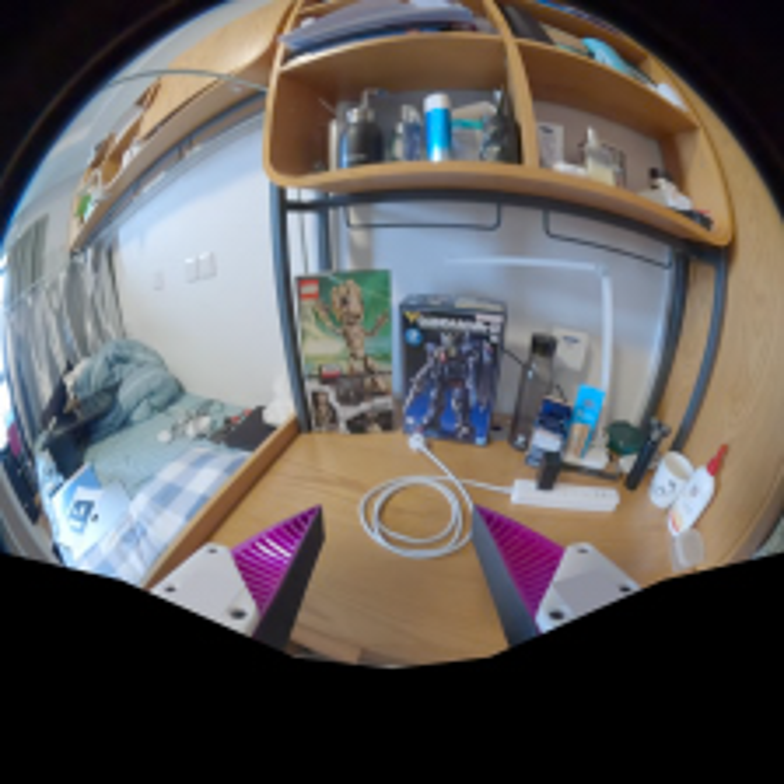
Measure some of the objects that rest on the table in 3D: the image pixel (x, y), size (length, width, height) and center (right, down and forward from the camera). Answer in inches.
- white power strip: [523, 491], [8.9, 1.7, 1.1], [12.8, 7.8, 18.8] in

